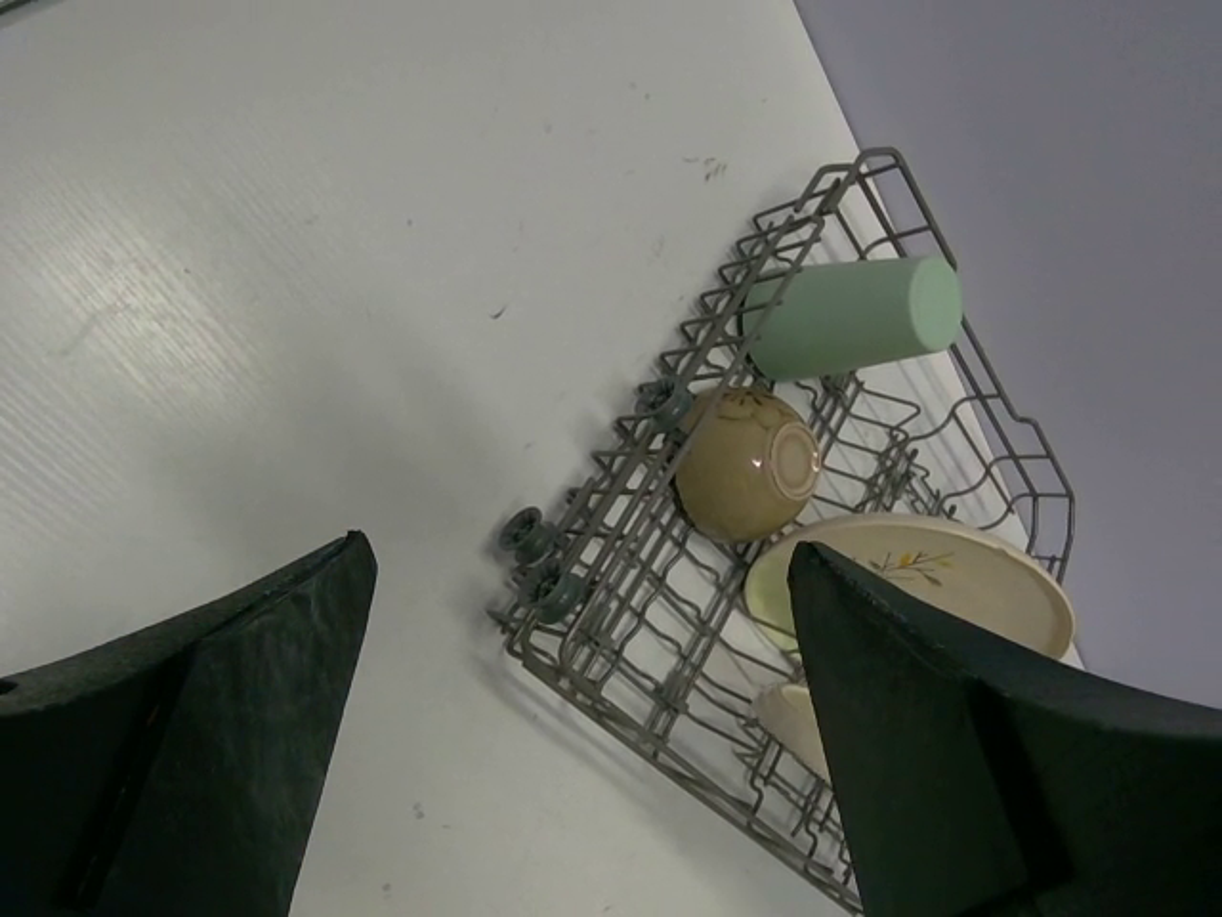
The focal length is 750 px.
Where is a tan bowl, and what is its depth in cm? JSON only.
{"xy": [745, 478], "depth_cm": 47.7}
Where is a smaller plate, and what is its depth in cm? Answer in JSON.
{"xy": [951, 564], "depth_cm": 46.0}
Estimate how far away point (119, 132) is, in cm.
32.0
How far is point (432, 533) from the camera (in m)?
0.411
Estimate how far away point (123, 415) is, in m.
0.322
